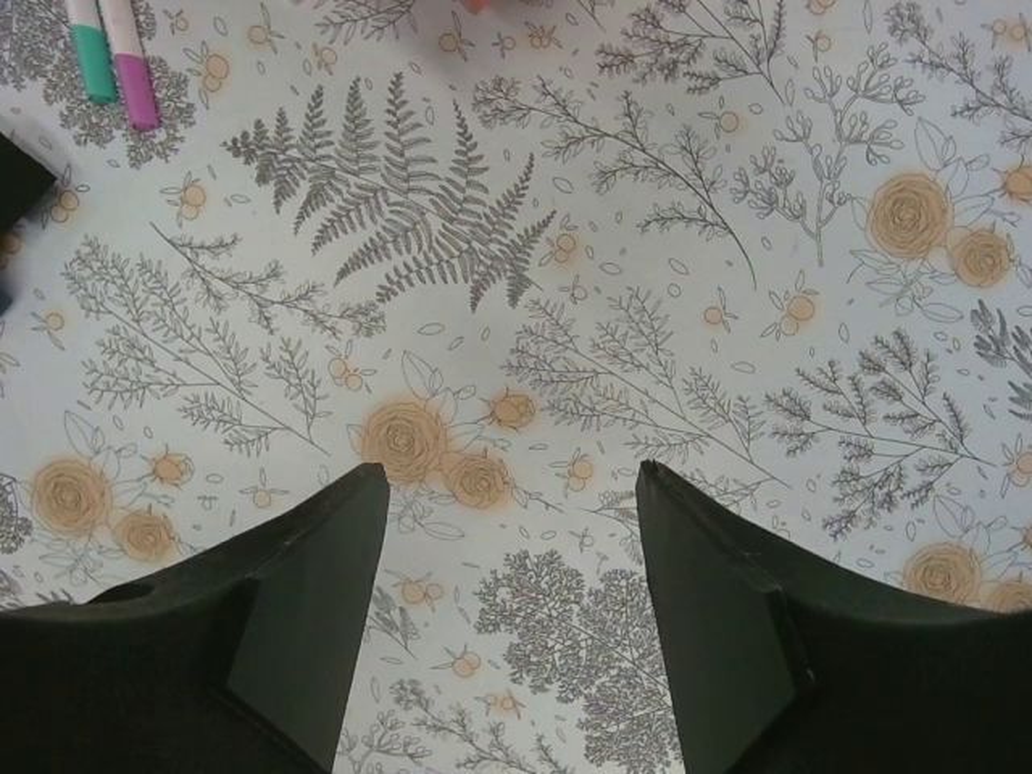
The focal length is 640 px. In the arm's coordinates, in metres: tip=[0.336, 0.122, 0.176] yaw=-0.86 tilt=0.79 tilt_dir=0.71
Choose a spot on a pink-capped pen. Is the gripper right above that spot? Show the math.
Pink-capped pen: at (141, 100)
Going straight down, the gripper lands at: (516, 406)
Offset right in the image ≈ -0.172 m
Offset up in the image ≈ 0.142 m
Image right, in the arm's axes = (cos(yaw), sin(yaw)) = (cos(-0.86), sin(-0.86)) = (0.652, -0.758)
Image up, in the arm's axes = (-sin(yaw), cos(yaw)) = (0.758, 0.652)
Move = offset right * image right + offset up * image up = -0.172 * (0.652, -0.758) + 0.142 * (0.758, 0.652) = (-0.005, 0.223) m
New position = tip + move = (0.336, 0.122) + (-0.005, 0.223) = (0.331, 0.345) m
Length of the move = sqrt((-0.005)^2 + 0.223^2) = 0.223 m
Lined up (within 0.02 m)? 0.223 >= 0.02, so no
